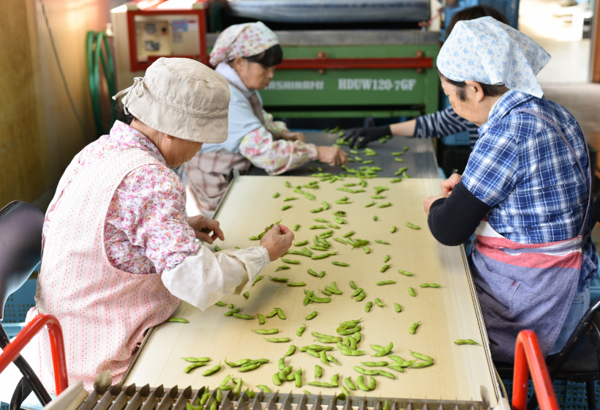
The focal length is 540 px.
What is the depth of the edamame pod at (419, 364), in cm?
131.4
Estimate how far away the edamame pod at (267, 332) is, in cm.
146.5
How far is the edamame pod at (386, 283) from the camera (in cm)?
171.6
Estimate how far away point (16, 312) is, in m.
2.465
